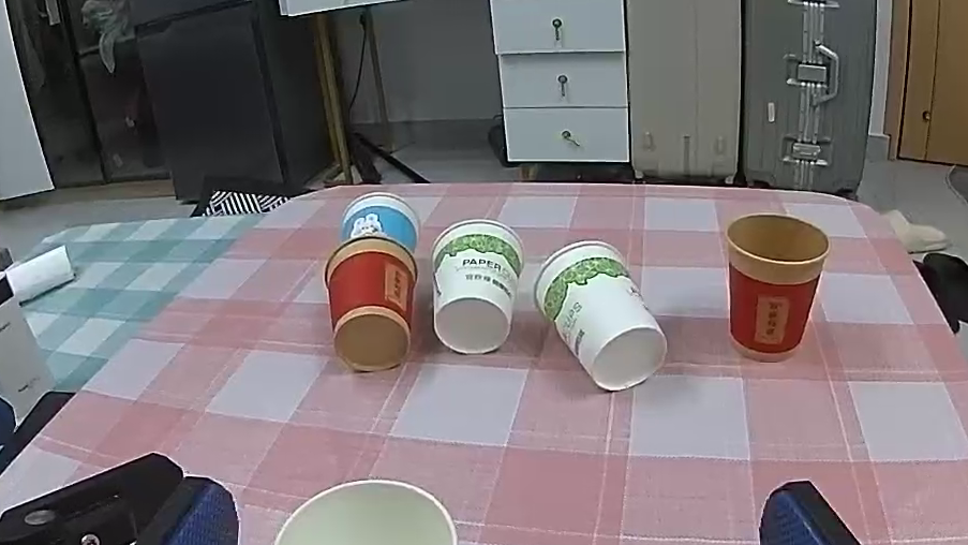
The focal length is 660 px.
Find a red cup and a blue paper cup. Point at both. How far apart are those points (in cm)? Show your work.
Red cup: at (775, 306), depth ≈ 40.2 cm
Blue paper cup: at (375, 214), depth ≈ 55.3 cm
Gap across the image ≈ 29.5 cm
Depth gap = 55.3 - 40.2 = 15.1 cm
Straight-line distance = √(gap across the image² + depth gap²) = √(29.5² + 15.1²) = 33.1 cm
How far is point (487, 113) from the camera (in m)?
2.45
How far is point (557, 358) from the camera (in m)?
0.46
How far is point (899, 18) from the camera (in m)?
1.92
